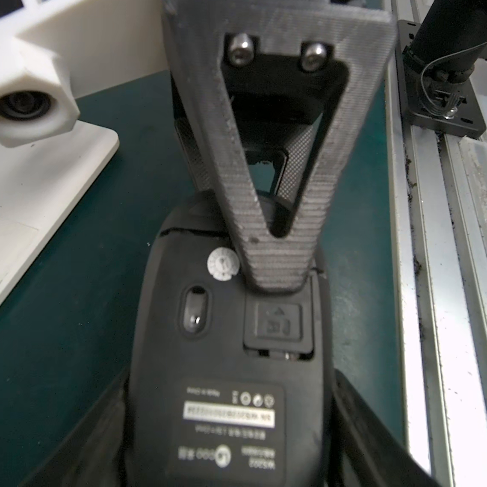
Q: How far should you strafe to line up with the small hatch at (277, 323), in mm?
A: Something like 12 mm right.
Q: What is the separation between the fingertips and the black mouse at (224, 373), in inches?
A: About 1 in straight-line.
